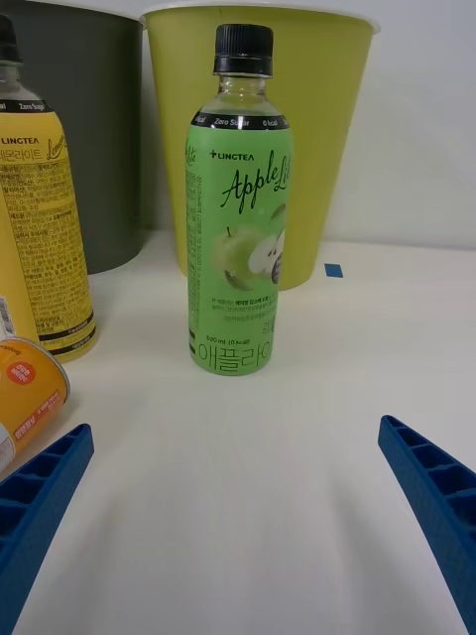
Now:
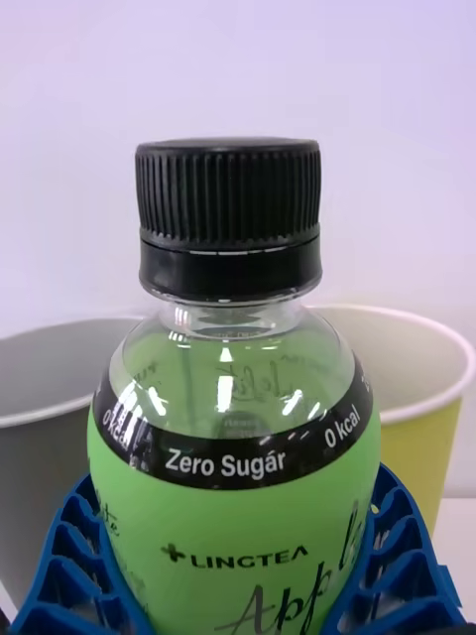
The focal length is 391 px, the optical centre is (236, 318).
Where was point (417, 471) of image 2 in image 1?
[321, 100]
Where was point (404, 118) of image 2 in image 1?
out of view
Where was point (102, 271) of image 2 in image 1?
out of view
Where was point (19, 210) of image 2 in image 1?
out of view
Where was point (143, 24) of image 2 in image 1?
out of view
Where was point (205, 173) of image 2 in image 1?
moved
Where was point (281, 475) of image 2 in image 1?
moved
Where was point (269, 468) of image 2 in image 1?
moved
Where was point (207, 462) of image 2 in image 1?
moved
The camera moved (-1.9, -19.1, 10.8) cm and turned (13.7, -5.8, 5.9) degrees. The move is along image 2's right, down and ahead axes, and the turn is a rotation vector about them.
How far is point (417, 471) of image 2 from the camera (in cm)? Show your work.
Same point in image 1: (321, 100)
Lens distortion: small
With the camera's turn undone = (321, 100) rotated by (-13.7, 5.8, -5.9) degrees = (336, 198)
Disparity in y = 198 - 471 = -273 px
Pixels from centre = 198 - 318 = -120 px
Depth = (focal length * move down - pixels from centre * move ahead) / disparity = (391 * (-19.1) - (-120) * 10.8) / (-273) = (-7468.1 - (-1296)) / (-273) = -6172.1 / (-273) = 22.6 cm
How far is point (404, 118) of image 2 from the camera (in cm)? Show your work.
Same point in image 1: out of view, so can't triangulate
Estimated depth ~ 30.8 cm
